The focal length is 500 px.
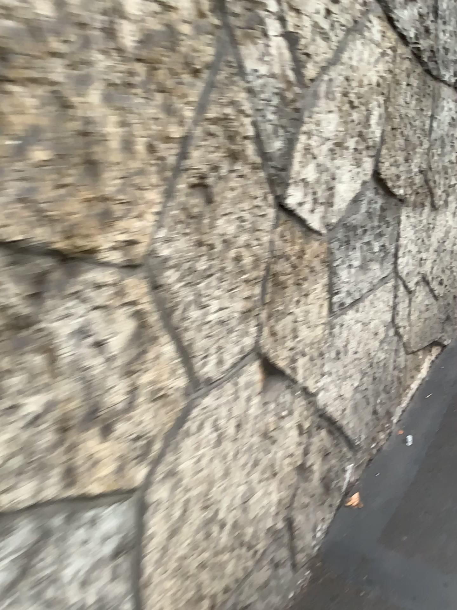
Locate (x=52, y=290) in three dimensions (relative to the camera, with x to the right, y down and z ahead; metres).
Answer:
(-0.22, -0.01, 0.63)

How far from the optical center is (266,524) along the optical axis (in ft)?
3.99

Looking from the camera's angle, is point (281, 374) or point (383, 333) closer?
point (281, 374)

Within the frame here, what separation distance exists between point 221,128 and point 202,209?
5.5 inches

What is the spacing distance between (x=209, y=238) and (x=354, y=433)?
41.6 inches

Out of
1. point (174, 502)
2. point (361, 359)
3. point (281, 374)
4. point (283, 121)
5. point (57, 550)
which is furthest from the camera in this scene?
point (361, 359)

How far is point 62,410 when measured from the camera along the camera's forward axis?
2.24 ft

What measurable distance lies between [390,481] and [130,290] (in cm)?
134

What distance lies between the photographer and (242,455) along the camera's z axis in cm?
108

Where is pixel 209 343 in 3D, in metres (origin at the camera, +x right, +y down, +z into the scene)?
(-0.03, 0.08, 0.93)

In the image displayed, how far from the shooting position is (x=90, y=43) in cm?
62

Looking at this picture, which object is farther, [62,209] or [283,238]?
[283,238]

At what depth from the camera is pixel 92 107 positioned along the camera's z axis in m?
0.63

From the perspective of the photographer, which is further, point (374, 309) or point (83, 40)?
point (374, 309)

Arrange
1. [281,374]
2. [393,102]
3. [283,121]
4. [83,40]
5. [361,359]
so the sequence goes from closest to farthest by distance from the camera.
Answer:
[83,40]
[283,121]
[281,374]
[393,102]
[361,359]

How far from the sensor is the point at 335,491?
5.24ft

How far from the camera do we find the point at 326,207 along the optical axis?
122 centimetres

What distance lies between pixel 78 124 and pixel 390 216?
1.20 metres

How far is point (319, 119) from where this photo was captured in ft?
3.65

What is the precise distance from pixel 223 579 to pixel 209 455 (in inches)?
12.8

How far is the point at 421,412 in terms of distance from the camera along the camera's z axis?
6.55ft

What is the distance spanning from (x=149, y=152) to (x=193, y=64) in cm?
17

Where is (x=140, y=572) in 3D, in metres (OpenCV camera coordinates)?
(-0.15, 0.46, 0.86)
